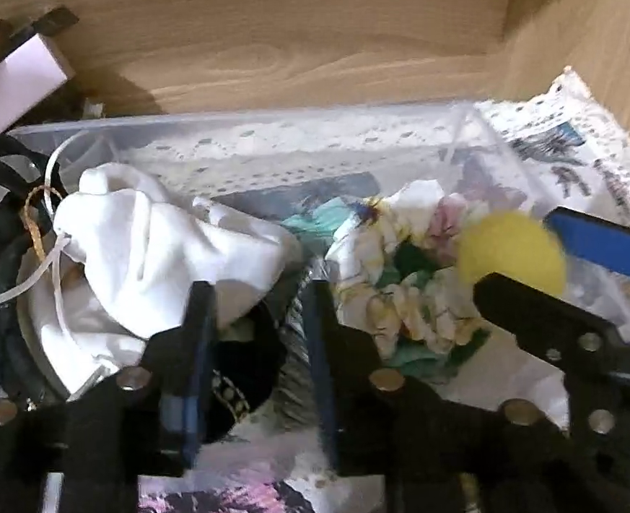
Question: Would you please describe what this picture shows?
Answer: Black gripper jaws are positioned over a clear plastic container holding a white cloth item with cords, patterned gathered fabric, dark items and a round yellow object.

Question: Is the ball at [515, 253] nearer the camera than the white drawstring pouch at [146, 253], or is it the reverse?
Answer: the white drawstring pouch

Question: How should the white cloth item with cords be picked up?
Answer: Grasp a fold of the fabric and lift slowly, keeping the loose cords from snagging.

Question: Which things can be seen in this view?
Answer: A clear plastic container, a white cloth item with cords, gathered patterned fabric, a round yellow object, dark items, lace-edged cloth and black gripper parts are visible.

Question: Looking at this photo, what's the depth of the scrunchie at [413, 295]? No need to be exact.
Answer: approximately 18 cm

